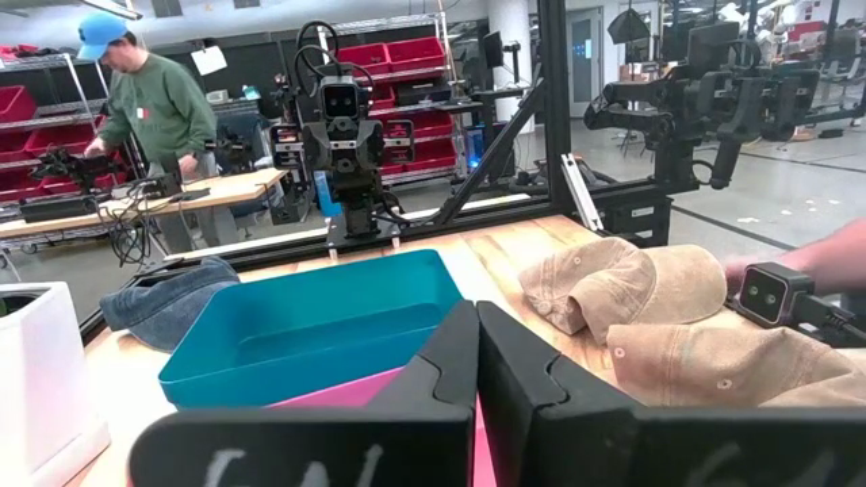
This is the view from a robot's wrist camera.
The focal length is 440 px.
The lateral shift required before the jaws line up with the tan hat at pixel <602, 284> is 14.1 cm right.
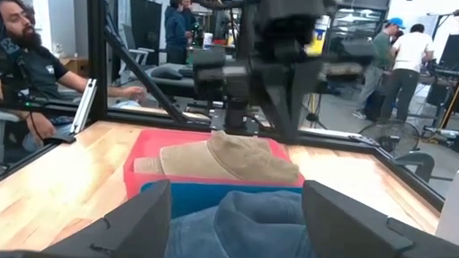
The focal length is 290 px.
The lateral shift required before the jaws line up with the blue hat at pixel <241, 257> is 1.3 cm right.
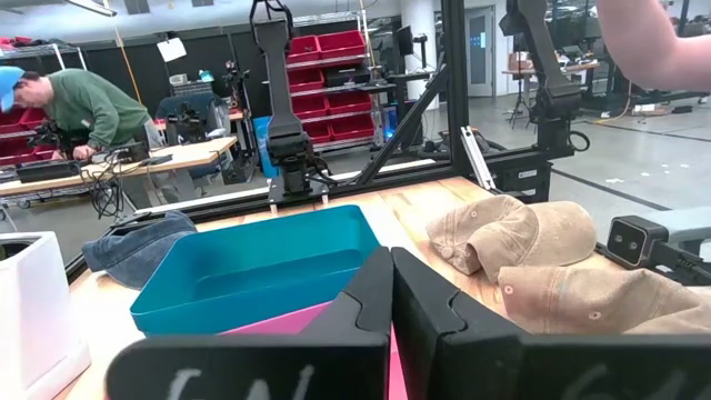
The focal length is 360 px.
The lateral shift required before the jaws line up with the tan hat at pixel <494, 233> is 14.1 cm right.
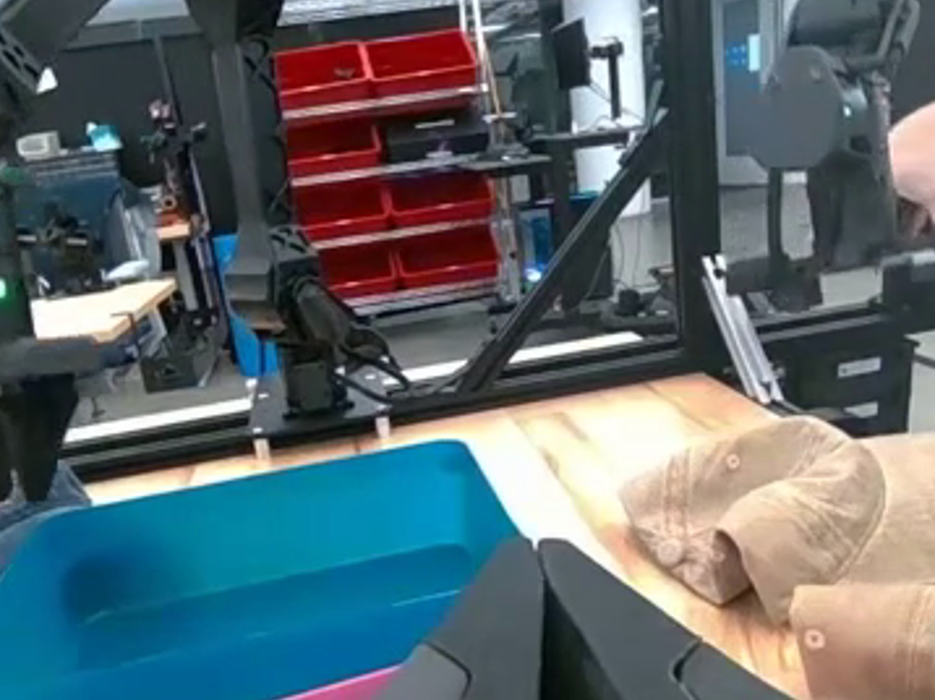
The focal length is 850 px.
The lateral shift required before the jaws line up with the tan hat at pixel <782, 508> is 14.1 cm right.
